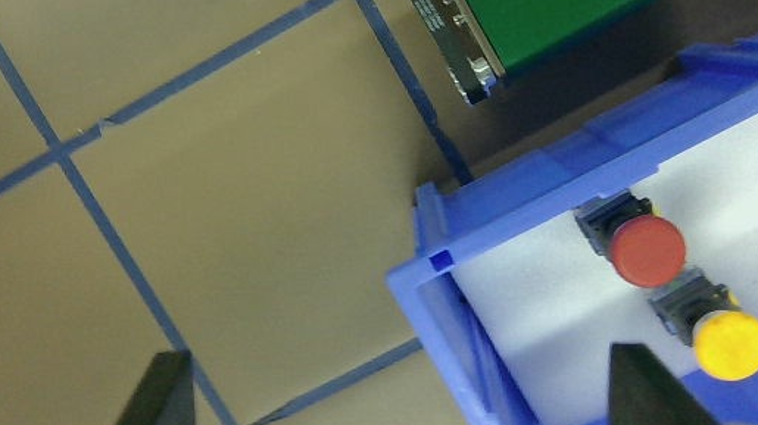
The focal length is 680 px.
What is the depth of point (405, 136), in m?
0.478
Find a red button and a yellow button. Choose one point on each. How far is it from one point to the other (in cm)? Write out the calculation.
Red button: at (648, 247), depth ~ 41.0 cm
Yellow button: at (730, 340), depth ~ 41.3 cm
Offset in the image plane ~ 7.7 cm
Depth offset = 41.3 - 41.0 = 0.3 cm
Total distance = sqrt(offset in the image plane**2 + depth offset**2) = sqrt(7.7**2 + 0.3**2) = 7.7 cm
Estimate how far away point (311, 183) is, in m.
0.490
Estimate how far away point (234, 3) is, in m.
0.477
